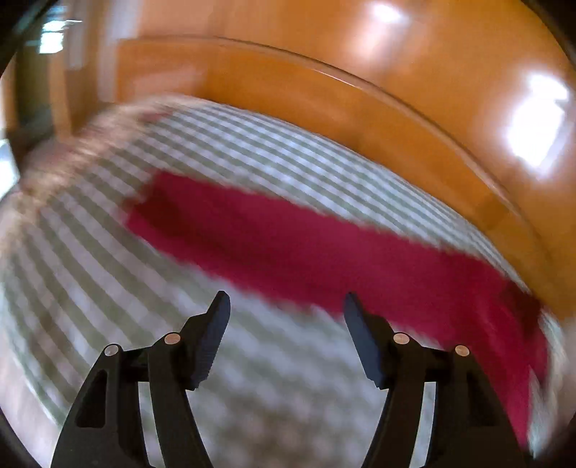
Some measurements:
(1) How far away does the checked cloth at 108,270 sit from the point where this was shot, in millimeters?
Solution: 144 mm.
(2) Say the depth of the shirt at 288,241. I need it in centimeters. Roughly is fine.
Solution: 23 cm.
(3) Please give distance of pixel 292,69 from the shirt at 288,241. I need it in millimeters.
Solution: 447 mm.
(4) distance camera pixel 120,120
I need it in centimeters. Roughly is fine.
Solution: 28 cm.
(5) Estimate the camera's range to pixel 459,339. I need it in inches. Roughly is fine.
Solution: 8 in.
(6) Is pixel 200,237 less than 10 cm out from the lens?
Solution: No.
